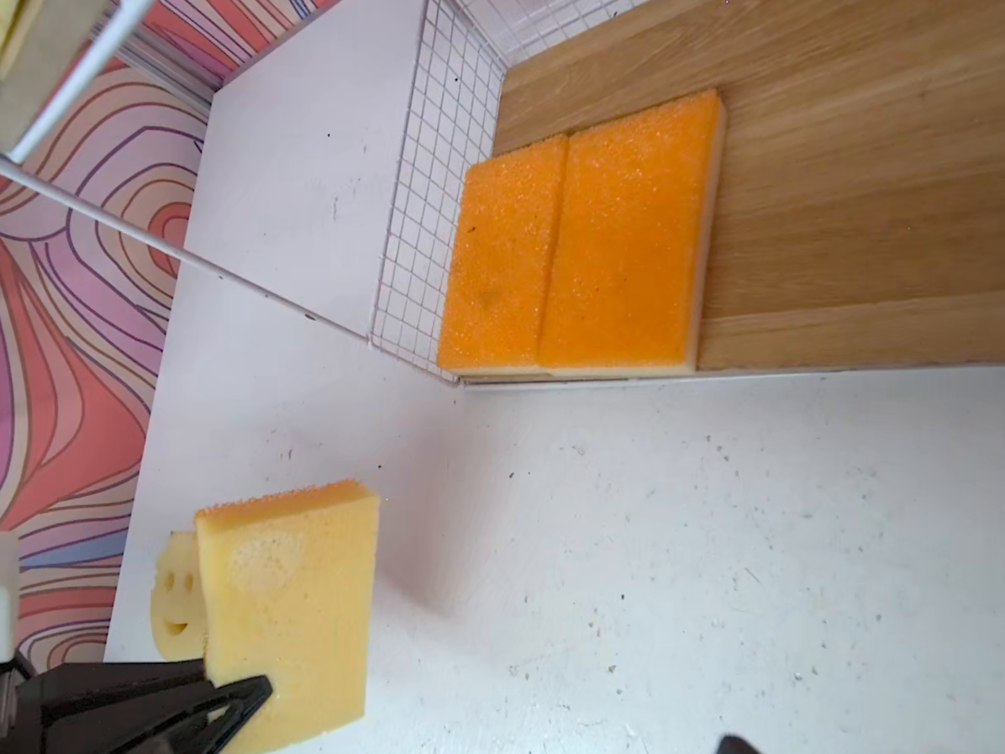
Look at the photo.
* **measured depth of the orange-backed sponge at <513, 187>:** 0.310 m
* **the orange-backed sponge at <513, 187> real-world length:** 0.118 m
